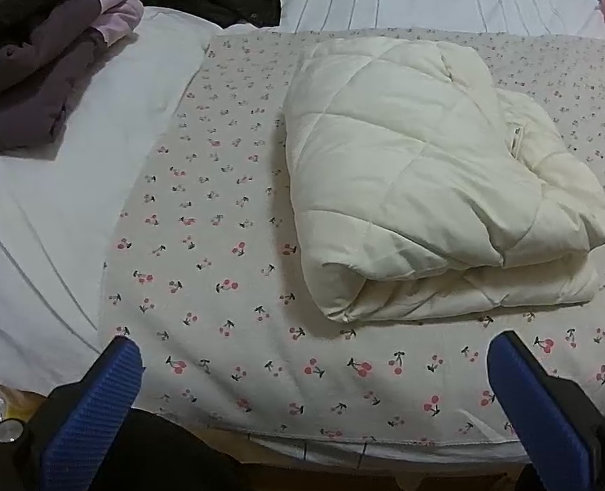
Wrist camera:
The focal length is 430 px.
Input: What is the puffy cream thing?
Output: It is a folded quilted item, such as a padded jacket or a comforter.
Input: When you look at this picture and think about how far things are from the camera, which would you say is nearer, the cherry-print sheet near [242, 311] or the folded cream quilted coat near [430, 180]?
Output: folded cream quilted coat
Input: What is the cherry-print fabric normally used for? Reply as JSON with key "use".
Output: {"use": "covering a bed or mattress"}
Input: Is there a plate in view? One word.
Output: No
Input: Is the point at [193, 225] farther from the camera than the point at [158, 45]? Reply YES or NO.
Output: NO.
Input: which one is more distant the point at [258, 161] or the point at [239, 41]
Output: point at [239, 41]
